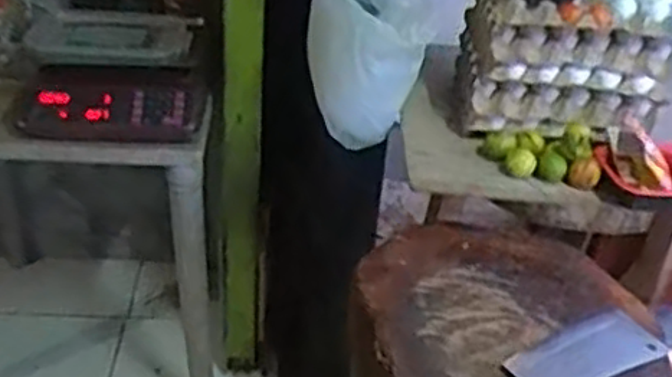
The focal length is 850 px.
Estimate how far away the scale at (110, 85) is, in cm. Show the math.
Edge pixels: (18, 94), (207, 94)
Actual span ≈ 35.7 cm
Apparent span = 207 - 18 = 189 px
Depth = focal length * actual span / apparent span = 850 * 35.7 / 189 = 160.6 cm
